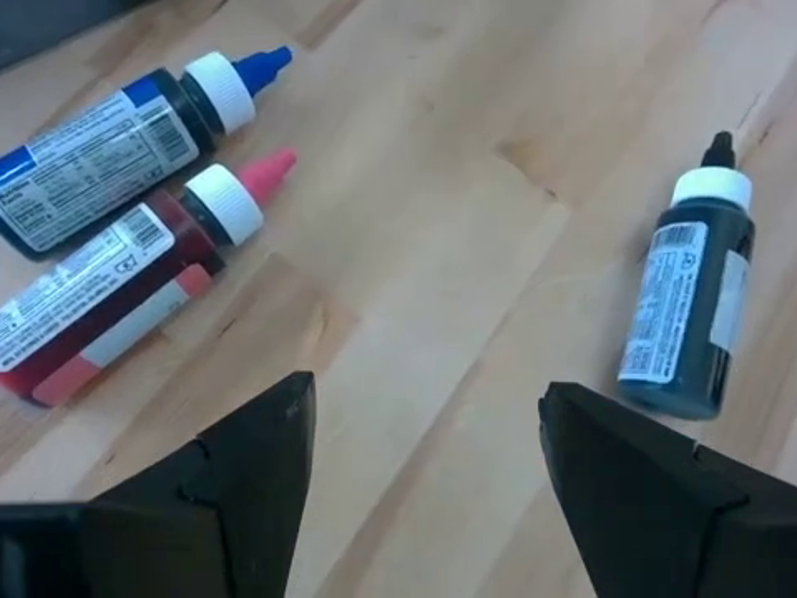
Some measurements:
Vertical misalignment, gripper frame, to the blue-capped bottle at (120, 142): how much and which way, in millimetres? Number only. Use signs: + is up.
45
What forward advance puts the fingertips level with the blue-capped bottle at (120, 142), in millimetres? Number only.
88
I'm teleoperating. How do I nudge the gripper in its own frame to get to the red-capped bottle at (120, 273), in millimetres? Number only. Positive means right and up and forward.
[-92, 8, 63]
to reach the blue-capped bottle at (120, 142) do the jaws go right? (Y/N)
N
